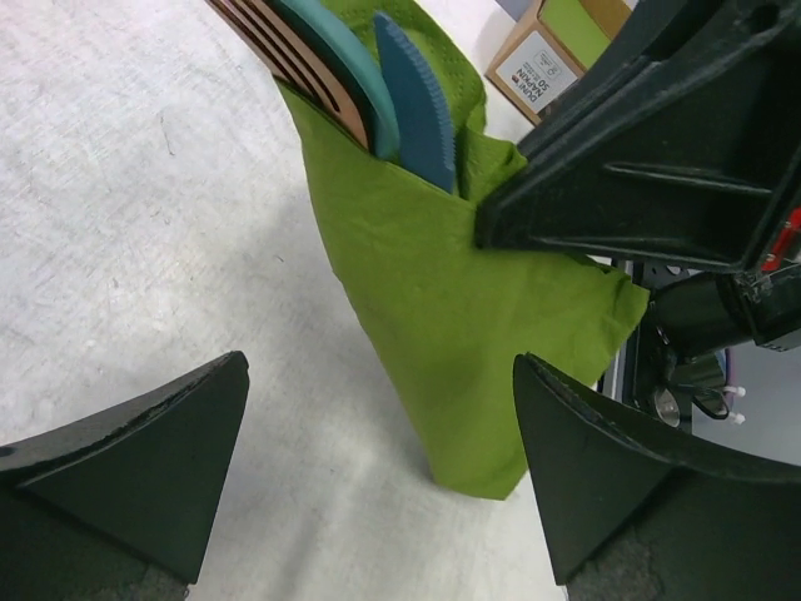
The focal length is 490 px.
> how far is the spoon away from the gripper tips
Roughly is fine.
about 3 inches
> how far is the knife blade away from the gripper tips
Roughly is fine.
about 3 inches
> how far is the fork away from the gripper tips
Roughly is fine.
about 3 inches
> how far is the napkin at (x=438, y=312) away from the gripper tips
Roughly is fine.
about 1 inch
